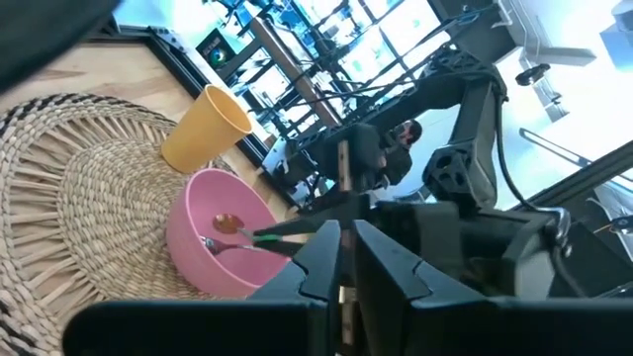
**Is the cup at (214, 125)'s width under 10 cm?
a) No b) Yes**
b

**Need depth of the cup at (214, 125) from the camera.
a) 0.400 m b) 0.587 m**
a

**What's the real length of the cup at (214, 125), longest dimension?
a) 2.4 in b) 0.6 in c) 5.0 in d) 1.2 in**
c

